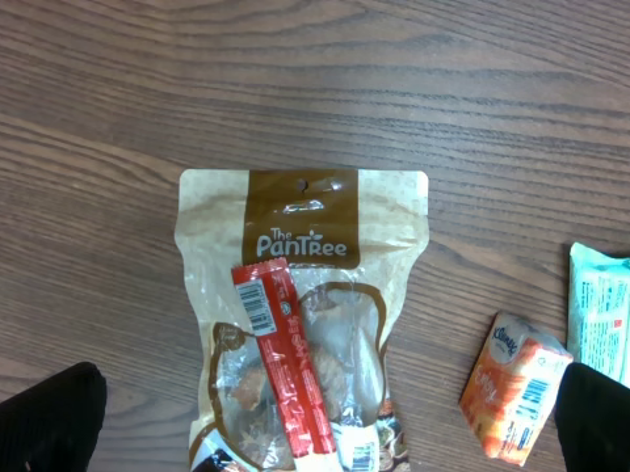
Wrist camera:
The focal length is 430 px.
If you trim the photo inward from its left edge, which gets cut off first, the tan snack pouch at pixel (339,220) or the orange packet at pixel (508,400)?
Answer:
the tan snack pouch
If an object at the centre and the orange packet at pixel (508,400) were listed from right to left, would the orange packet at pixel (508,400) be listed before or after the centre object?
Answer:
before
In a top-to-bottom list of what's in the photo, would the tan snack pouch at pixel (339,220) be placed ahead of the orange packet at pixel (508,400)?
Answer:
yes
